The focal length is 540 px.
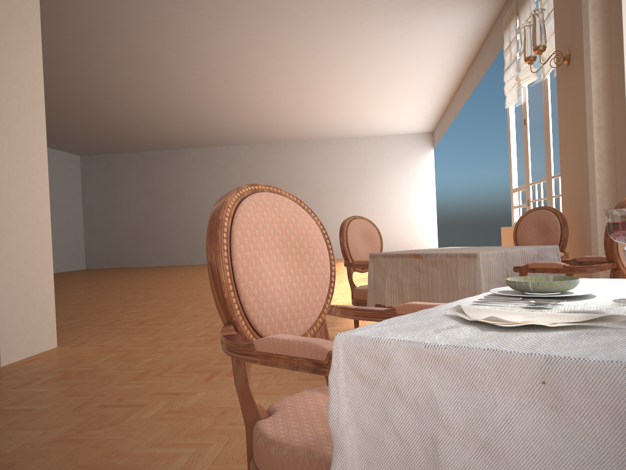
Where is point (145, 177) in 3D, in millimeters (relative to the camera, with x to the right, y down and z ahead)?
(-5812, -2216, 18844)

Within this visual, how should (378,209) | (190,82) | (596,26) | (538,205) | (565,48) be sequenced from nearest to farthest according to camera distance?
1. (596,26)
2. (565,48)
3. (538,205)
4. (190,82)
5. (378,209)

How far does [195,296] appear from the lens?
7.87m

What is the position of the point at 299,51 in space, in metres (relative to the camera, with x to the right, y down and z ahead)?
(-0.23, -3.29, 9.41)

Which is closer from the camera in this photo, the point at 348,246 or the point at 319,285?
the point at 319,285

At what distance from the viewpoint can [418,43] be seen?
9254 mm

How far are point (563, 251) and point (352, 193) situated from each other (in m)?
14.5

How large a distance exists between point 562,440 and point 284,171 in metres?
18.0

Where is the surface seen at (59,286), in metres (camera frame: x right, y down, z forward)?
(-5.29, 0.93, 11.31)

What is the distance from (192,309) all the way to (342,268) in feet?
22.5

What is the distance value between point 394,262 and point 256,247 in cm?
200

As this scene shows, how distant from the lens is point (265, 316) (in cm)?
120

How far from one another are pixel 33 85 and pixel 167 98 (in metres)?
8.17

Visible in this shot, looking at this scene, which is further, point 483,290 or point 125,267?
point 125,267

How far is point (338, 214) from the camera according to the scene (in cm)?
1808

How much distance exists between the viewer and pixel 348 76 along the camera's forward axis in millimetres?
11041

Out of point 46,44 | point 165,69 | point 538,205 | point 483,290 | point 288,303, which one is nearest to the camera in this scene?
point 288,303

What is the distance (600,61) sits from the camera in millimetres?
3457

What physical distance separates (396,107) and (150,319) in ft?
33.0

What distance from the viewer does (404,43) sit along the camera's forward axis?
9.25 meters

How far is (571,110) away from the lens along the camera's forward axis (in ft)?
12.3

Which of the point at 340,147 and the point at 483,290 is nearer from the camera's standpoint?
the point at 483,290

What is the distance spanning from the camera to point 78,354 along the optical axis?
404 centimetres
